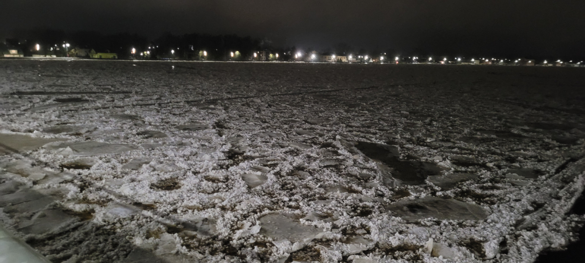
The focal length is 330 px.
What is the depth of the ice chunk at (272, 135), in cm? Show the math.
Edge pixels: (258, 134), (283, 135)
Real size ≈ 30.4 cm
Apparent size = sqrt((283 - 258)^2 + (135 - 134)^2) = 25 px
Distance from the camera = focal length * real size / apparent size = 330 * 30.4 / 25 = 401.3 cm
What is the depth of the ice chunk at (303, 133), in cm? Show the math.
Edge pixels: (295, 132), (313, 133)
Real size ≈ 23.8 cm
Apparent size = sqrt((313 - 295)^2 + (133 - 132)^2) = 18 px
Distance from the camera = focal length * real size / apparent size = 330 * 23.8 / 18 = 436.3 cm
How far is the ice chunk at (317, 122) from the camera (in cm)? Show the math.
Edge pixels: (305, 122), (330, 120)
Real size ≈ 37.3 cm
Apparent size = sqrt((330 - 305)^2 + (122 - 120)^2) = 25 px
Distance from the camera = focal length * real size / apparent size = 330 * 37.3 / 25 = 492.4 cm
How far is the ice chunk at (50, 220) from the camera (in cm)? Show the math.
Edge pixels: (22, 232), (66, 213)
Real size ≈ 26.7 cm
Apparent size = sqrt((66 - 22)^2 + (232 - 213)^2) = 48 px
Distance from the camera = focal length * real size / apparent size = 330 * 26.7 / 48 = 183.6 cm
